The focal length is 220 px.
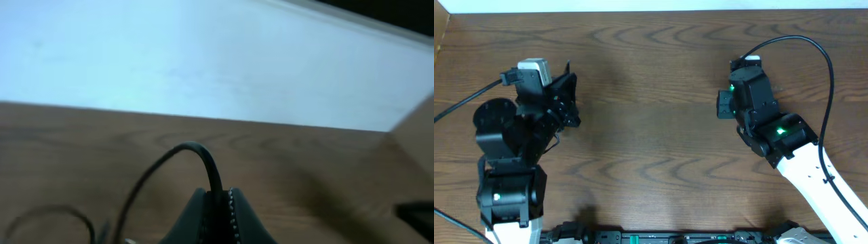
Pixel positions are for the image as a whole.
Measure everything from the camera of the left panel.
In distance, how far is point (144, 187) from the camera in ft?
1.540

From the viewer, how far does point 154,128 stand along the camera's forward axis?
0.595 metres

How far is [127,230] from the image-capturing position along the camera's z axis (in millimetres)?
402

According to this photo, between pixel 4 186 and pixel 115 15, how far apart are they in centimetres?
38.1

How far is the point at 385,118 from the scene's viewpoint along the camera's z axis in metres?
0.894

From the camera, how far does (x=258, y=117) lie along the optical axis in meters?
0.732

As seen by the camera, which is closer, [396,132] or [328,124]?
[328,124]

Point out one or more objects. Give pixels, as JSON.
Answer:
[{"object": "black cable", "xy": [192, 146]}]

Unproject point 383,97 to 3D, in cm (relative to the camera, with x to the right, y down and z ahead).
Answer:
(60.3, -8.9, 79.6)

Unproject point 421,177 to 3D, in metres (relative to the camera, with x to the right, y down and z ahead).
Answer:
(0.744, 0.204, 0.801)

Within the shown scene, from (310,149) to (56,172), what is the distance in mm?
692

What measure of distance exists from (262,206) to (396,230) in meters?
0.396

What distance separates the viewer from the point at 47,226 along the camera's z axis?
0.371 metres

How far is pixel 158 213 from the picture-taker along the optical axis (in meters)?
0.440

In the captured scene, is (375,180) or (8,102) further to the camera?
(375,180)

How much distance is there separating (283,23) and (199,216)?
21.66 inches

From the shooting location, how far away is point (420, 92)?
81.6cm

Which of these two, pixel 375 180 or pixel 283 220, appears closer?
pixel 283 220
